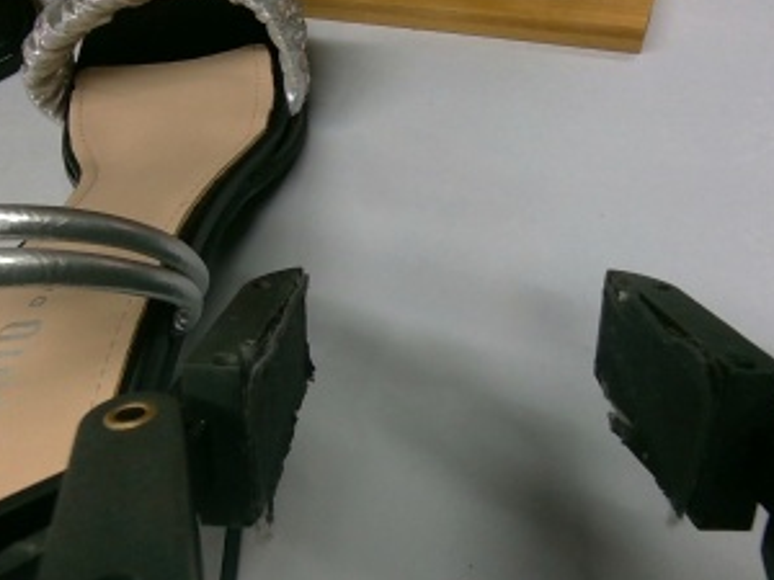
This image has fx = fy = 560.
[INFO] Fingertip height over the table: 3 cm.
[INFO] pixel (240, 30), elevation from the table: 2 cm.
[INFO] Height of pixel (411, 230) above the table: 0 cm.
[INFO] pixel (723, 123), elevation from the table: 0 cm.
